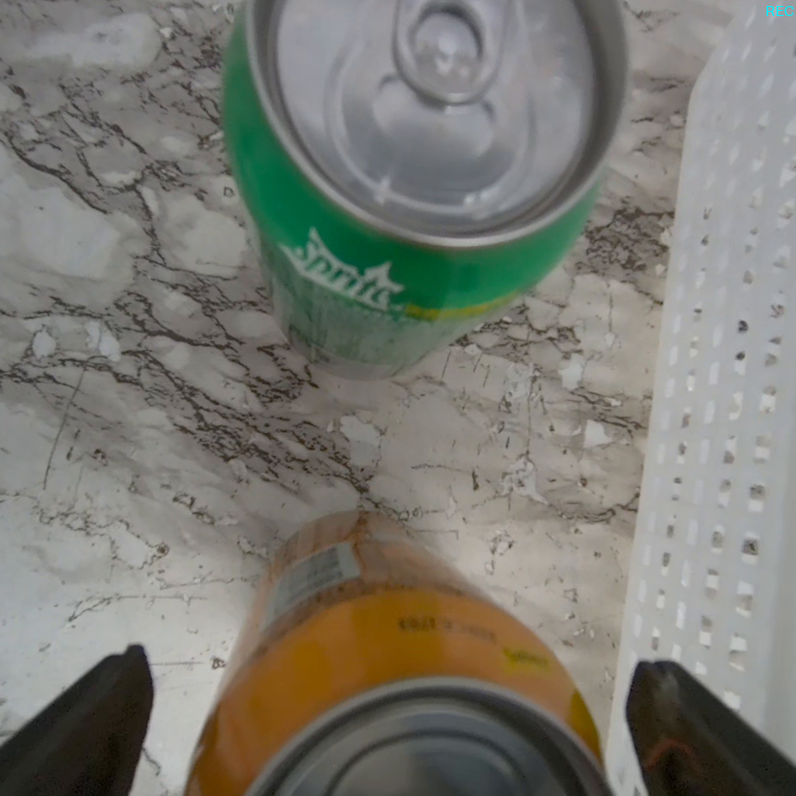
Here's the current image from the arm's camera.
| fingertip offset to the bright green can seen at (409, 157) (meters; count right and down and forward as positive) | [0.003, -0.082, 0.013] |
